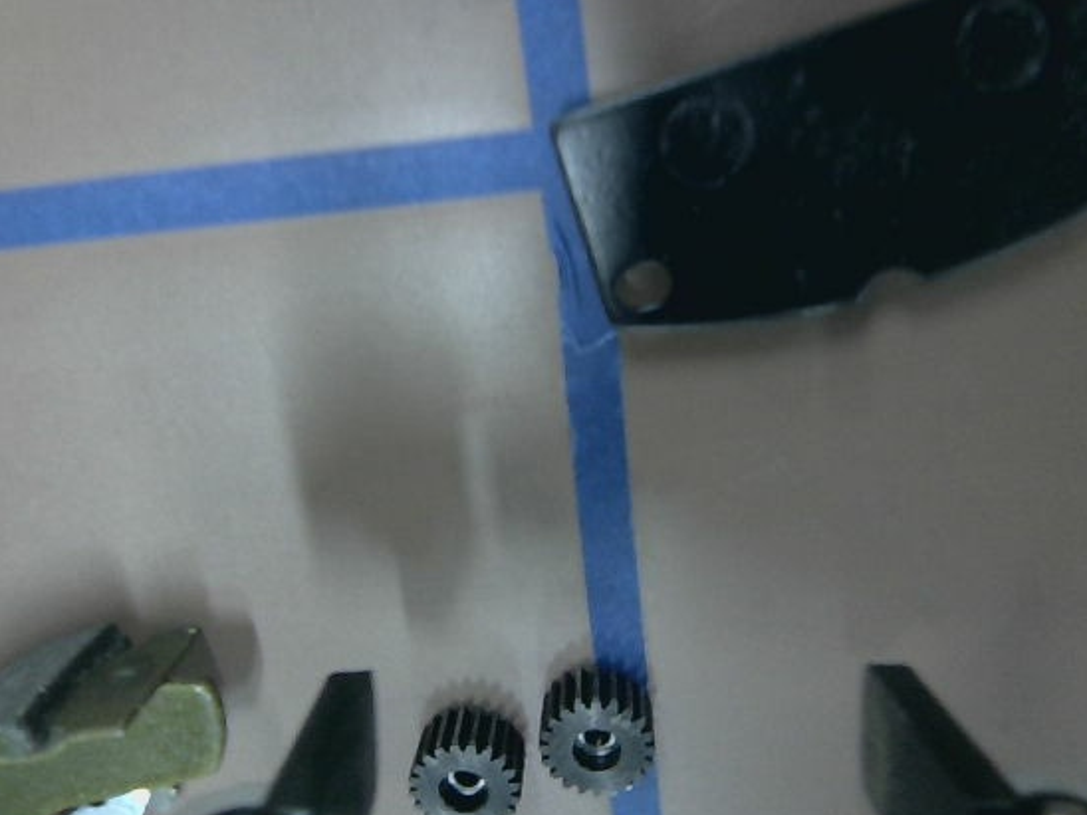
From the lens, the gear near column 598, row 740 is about 17.7 cm away.
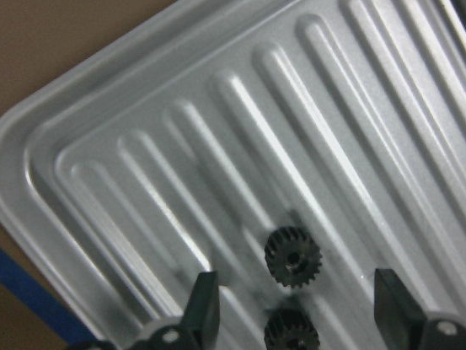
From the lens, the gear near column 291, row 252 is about 15.2 cm away.
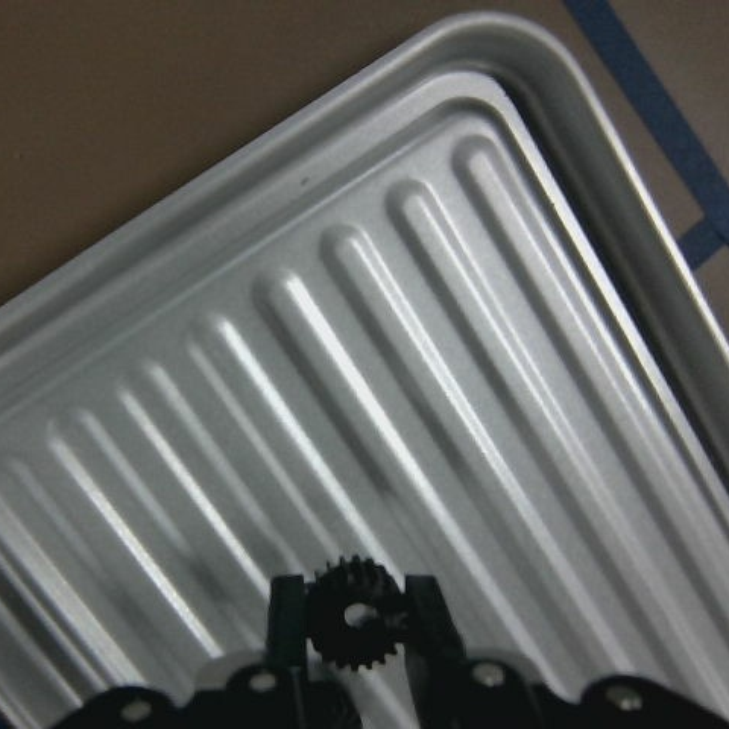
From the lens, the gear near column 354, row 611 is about 14.1 cm away.
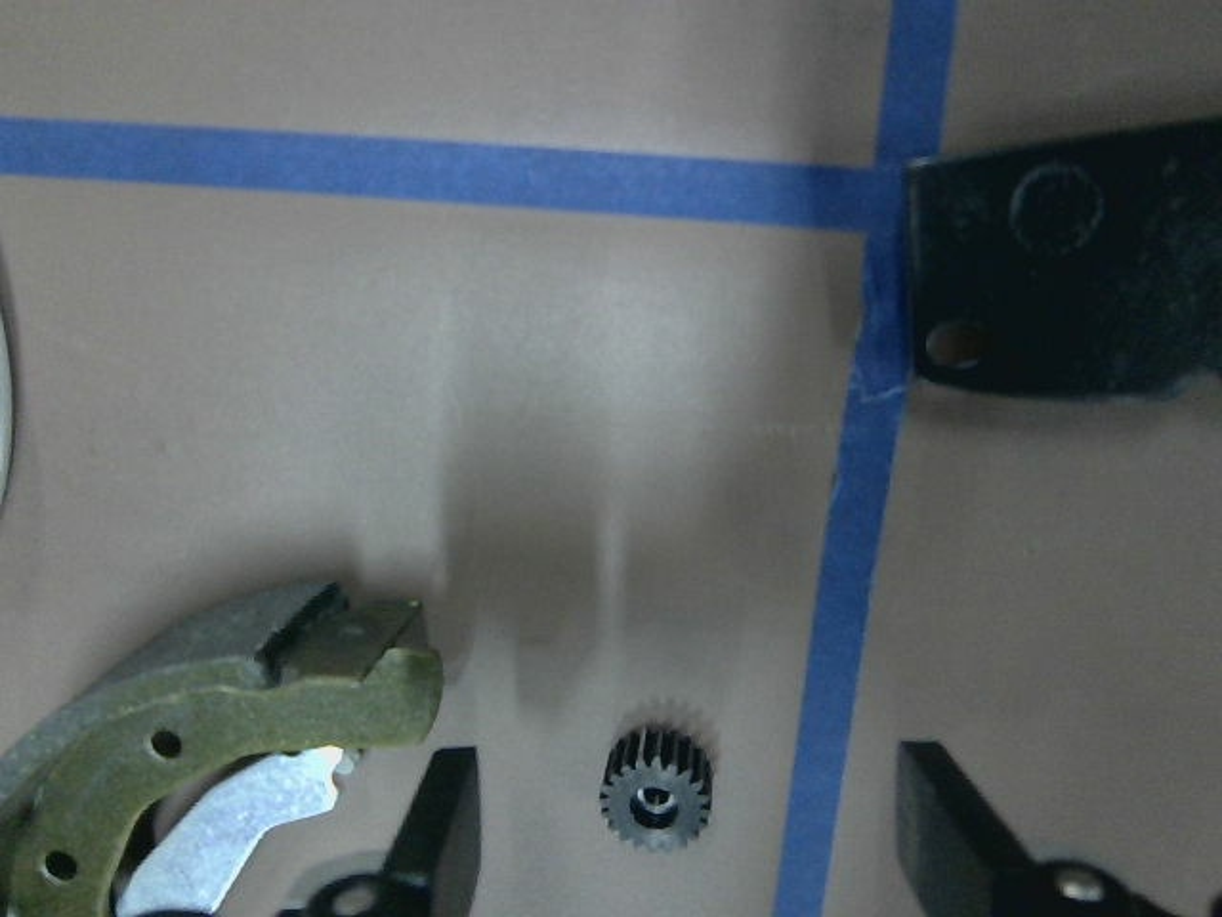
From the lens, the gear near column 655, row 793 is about 17.4 cm away.
